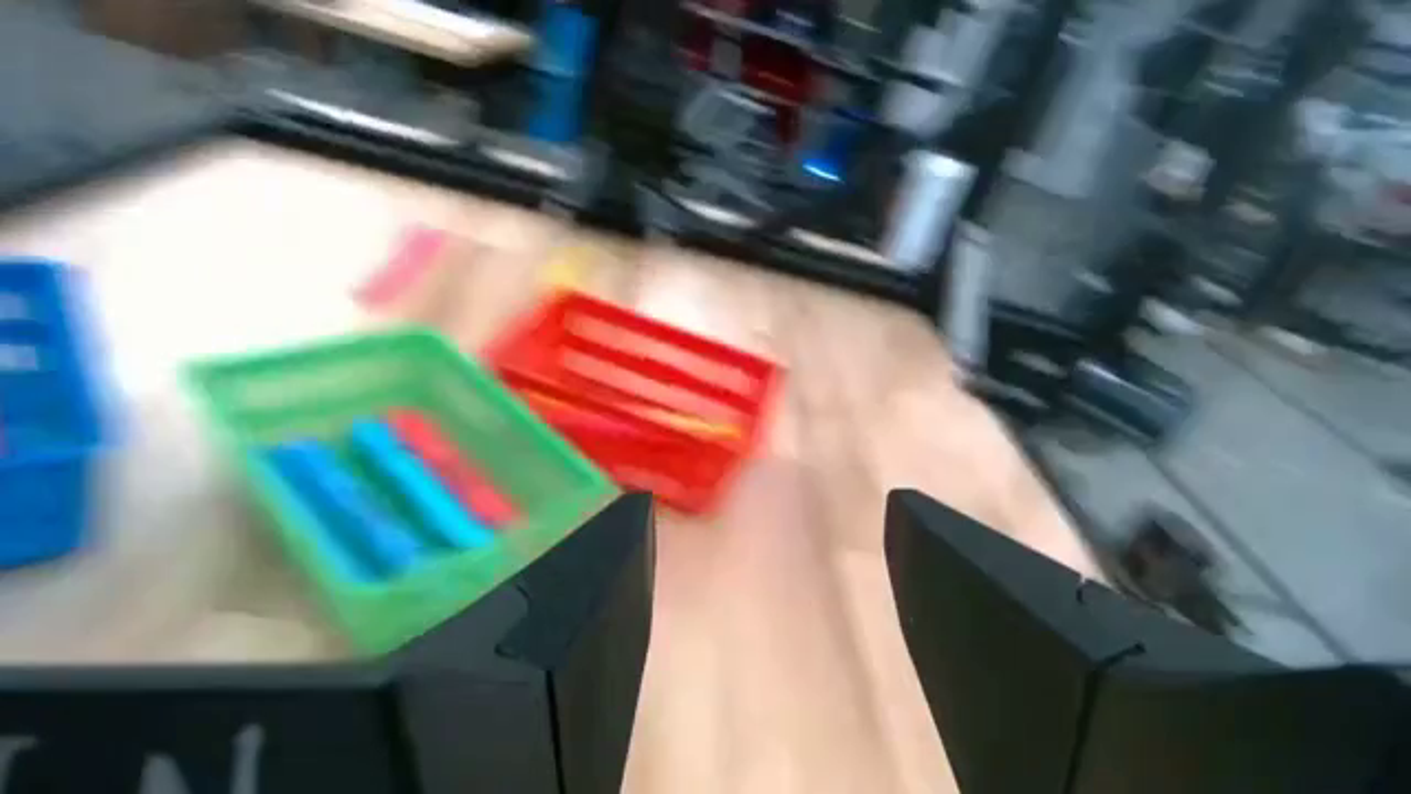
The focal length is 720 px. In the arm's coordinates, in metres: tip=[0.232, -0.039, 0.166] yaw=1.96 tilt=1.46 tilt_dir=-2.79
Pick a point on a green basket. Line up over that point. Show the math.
Green basket: pixel (281, 395)
Spot straight below the gripper: below the picture
Offset right in the picture ≈ -0.175 m
Offset up in the picture ≈ 0.198 m
Picture right, in the arm's axes = (cos(yaw), sin(yaw)) = (cos(1.96), sin(1.96)) = (-0.379, 0.925)
Picture up, in the arm's axes = (-sin(yaw), cos(yaw)) = (-0.925, -0.379)
Move = offset right × picture right + offset up × picture up = -0.175 × (-0.379, 0.925) + 0.198 × (-0.925, -0.379) = (-0.117, -0.237) m
Goal = tip + move = (0.232, -0.039) + (-0.117, -0.237) = (0.115, -0.276) m
Length of the move = √((-0.117)² + (-0.237)²) = 0.264 m
Already lined up (within 0.02 m)? 0.264 ≥ 0.02, so no
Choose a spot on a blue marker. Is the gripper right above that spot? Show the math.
Blue marker: pixel (404, 475)
Spot straight below the gripper: below the picture
Offset right in the picture ≈ -0.112 m
Offset up in the picture ≈ 0.184 m
Picture right, in the arm's axes = (cos(yaw), sin(yaw)) = (cos(1.96), sin(1.96)) = (-0.379, 0.925)
Picture up, in the arm's axes = (-sin(yaw), cos(yaw)) = (-0.925, -0.379)
Move = offset right × picture right + offset up × picture up = -0.112 × (-0.379, 0.925) + 0.184 × (-0.925, -0.379) = (-0.128, -0.173) m
Goal = tip + move = (0.232, -0.039) + (-0.128, -0.173) = (0.104, -0.212) m
Length of the move = √((-0.128)² + (-0.173)²) = 0.215 m
Lined up (within 0.02 m)? 0.215 ≥ 0.02, so no
